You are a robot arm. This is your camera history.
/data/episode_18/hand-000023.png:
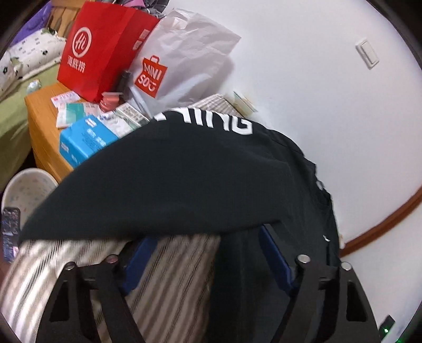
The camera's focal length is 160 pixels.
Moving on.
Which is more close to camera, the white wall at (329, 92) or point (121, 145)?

point (121, 145)

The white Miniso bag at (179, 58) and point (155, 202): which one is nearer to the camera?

point (155, 202)

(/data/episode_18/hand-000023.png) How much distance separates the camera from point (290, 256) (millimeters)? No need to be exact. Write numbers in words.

seventy-four millimetres

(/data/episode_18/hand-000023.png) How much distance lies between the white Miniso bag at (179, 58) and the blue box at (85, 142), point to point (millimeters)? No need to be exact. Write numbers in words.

two hundred sixty-two millimetres

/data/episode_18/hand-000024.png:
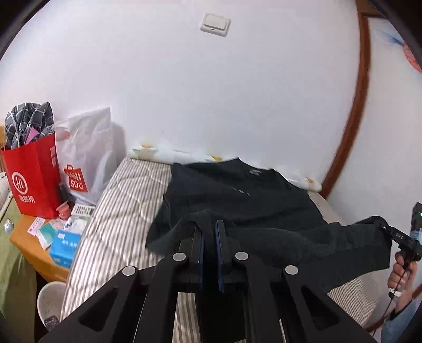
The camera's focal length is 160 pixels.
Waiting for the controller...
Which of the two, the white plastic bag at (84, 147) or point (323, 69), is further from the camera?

point (323, 69)

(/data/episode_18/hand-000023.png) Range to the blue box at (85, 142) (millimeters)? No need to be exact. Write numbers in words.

two hundred two millimetres

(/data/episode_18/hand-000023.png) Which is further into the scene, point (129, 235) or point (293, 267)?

point (129, 235)

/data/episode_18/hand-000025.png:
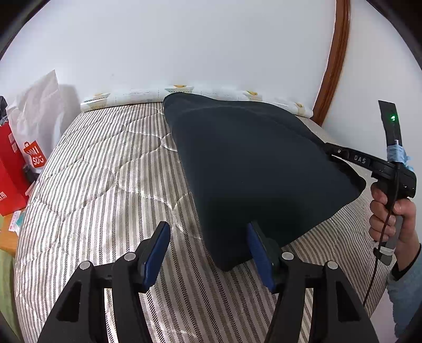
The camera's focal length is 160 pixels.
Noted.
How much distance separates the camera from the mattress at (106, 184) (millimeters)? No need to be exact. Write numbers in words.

one hundred eighty-nine millimetres

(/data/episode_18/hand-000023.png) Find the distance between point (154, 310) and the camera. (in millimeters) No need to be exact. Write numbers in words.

seventy-six millimetres

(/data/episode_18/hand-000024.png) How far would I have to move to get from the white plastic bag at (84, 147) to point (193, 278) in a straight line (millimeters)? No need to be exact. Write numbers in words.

four hundred eighty-four millimetres

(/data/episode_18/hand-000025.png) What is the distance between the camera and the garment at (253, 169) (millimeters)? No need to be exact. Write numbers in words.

one hundred sixty-eight millimetres

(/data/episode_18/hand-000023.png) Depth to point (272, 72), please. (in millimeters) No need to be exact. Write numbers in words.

three hundred fifty-five millimetres

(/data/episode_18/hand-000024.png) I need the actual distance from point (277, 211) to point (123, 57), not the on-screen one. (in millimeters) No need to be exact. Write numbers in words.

six hundred sixty-two millimetres

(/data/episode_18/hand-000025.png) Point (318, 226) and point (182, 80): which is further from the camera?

point (182, 80)

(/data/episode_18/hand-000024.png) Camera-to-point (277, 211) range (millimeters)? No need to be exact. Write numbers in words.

four hundred five millimetres

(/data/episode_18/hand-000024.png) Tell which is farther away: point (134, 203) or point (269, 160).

point (269, 160)

